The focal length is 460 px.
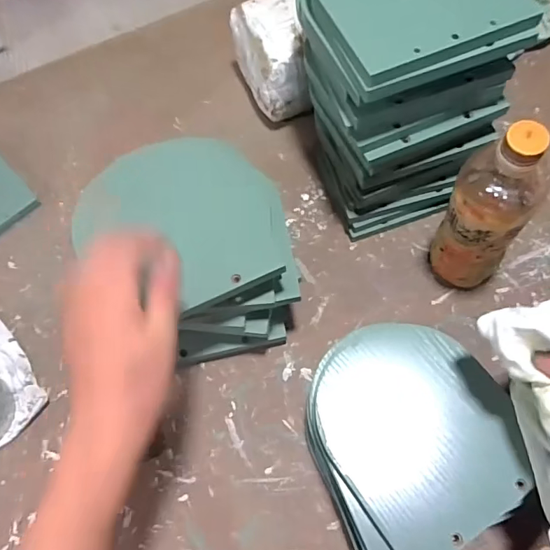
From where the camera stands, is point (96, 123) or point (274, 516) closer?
point (274, 516)

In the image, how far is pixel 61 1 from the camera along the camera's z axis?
78.7 centimetres

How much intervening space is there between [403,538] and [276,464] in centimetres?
14.4

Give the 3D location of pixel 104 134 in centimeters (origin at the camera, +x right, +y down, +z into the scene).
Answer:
(-22.6, -18.6, 64.4)

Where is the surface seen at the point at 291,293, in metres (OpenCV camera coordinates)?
(0.016, 0.018, 0.423)

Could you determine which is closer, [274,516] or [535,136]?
[535,136]

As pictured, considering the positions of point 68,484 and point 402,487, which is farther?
point 402,487

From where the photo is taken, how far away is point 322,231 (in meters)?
0.55

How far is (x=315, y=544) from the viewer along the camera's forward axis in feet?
1.32

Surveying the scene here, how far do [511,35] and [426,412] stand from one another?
30.6 centimetres

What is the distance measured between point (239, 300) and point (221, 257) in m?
0.04

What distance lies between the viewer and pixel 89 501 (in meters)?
0.25

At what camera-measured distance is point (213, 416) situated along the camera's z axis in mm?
463

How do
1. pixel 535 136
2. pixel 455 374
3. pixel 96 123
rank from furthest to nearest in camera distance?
pixel 96 123 > pixel 455 374 > pixel 535 136

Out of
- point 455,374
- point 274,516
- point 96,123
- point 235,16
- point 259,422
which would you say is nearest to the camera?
point 455,374

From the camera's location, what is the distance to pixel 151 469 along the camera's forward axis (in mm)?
447

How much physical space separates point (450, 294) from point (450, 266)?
0.161ft

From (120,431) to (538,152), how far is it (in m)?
0.33

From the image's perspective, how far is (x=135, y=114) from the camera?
0.66m

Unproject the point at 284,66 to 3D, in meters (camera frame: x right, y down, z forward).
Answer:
(0.012, -0.236, 0.543)

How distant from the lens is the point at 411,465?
350mm

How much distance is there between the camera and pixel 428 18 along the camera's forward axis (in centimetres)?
37.2

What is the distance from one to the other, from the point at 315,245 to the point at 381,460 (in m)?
0.26
